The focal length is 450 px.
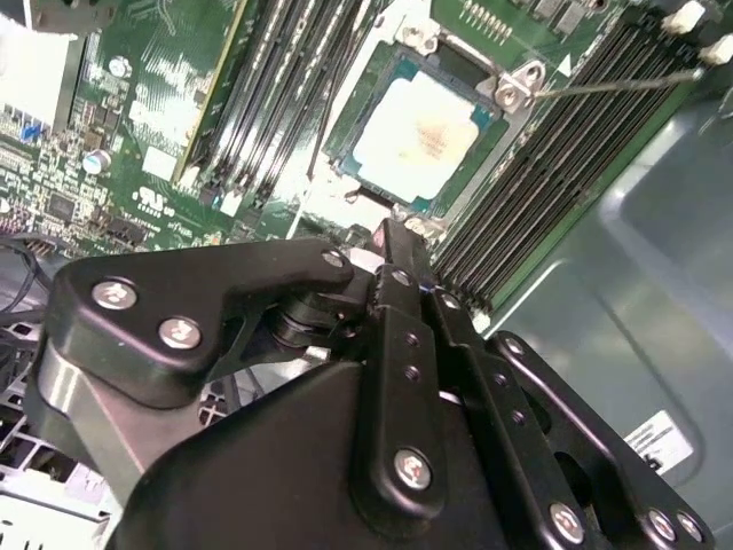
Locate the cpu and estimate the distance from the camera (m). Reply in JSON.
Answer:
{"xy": [417, 136], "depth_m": 0.193}

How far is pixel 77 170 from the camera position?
211 mm

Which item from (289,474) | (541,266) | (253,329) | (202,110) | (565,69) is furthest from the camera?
(541,266)

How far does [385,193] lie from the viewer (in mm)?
211

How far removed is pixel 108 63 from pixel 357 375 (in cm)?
18.1

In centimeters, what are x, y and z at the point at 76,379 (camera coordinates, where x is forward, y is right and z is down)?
(6.7, -4.3, 1.6)

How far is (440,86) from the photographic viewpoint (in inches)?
7.26

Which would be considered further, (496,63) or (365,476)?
(496,63)

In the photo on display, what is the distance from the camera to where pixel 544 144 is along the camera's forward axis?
20.2 cm

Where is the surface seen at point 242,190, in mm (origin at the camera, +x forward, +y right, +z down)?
(202, -55, -36)

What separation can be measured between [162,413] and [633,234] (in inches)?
7.62

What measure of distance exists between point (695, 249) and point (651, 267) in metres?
0.017

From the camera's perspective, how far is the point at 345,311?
11.1 centimetres

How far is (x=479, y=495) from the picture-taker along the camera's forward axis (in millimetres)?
73

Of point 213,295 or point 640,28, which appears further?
point 640,28

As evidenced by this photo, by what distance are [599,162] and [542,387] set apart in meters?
0.141

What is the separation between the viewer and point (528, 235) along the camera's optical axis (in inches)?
8.86

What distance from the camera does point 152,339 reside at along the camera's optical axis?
6.5 centimetres
